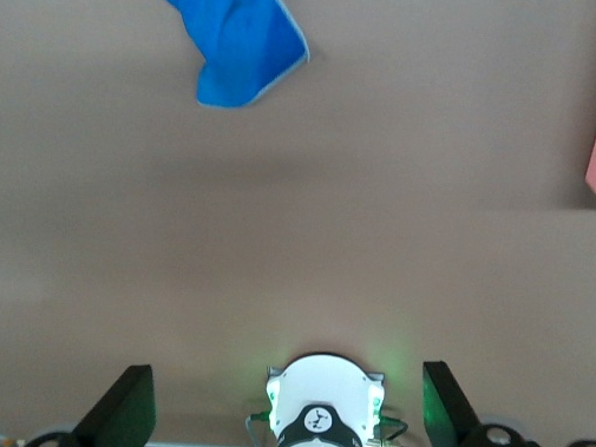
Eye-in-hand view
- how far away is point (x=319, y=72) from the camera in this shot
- About 52.4 centimetres.
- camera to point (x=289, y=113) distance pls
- About 55.1 centimetres.
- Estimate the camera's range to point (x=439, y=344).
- About 68.9 centimetres.
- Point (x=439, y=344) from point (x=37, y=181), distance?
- About 62.5 centimetres.
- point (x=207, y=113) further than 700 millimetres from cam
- Nope.
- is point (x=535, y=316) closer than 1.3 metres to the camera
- Yep.
